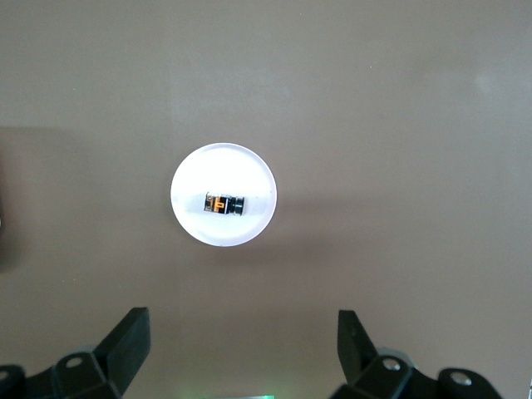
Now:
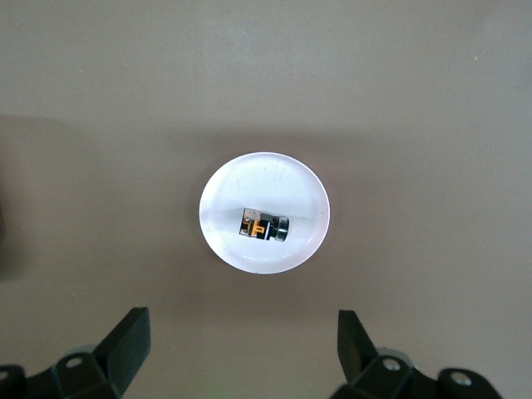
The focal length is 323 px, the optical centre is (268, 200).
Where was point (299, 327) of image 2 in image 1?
[263, 297]
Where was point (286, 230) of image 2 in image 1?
[242, 205]
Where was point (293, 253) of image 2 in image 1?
[250, 226]
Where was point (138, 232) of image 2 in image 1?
[120, 218]
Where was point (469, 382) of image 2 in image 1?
on the gripper
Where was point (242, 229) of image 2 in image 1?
[206, 206]
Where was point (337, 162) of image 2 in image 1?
[279, 149]
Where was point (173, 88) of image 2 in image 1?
[147, 99]
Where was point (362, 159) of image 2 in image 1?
[297, 146]
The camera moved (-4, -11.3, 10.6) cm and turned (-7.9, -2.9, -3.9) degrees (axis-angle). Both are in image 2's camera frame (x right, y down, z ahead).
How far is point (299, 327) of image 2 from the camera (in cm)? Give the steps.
Same point in image 1: (263, 297)
Lens distortion: small
Without the rotation = (263, 297) rotated by (7.9, 2.9, 3.9) degrees = (274, 250)
Parallax in y = 250 - 327 = -77 px
Pixels from centre = 250 - 200 = 50 px
Depth = (focal length × move down - pixels from centre × move ahead) / parallax = (323 × (-11.3) - 50 × 10.6) / (-77) = (-3649.9 - 530) / (-77) = -4179.9 / (-77) = 54.3 cm
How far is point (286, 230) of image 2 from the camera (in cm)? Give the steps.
Same point in image 1: (242, 205)
Lens distortion: small
Without the rotation = (242, 205) rotated by (7.9, 2.9, 3.9) degrees = (260, 159)
Parallax in y = 159 - 230 = -71 px
Pixels from centre = 159 - 200 = -41 px
Depth = (focal length × move down - pixels from centre × move ahead) / parallax = (323 × (-11.3) - (-41) × 10.6) / (-71) = (-3649.9 - (-434.6)) / (-71) = -3215.3 / (-71) = 45.3 cm
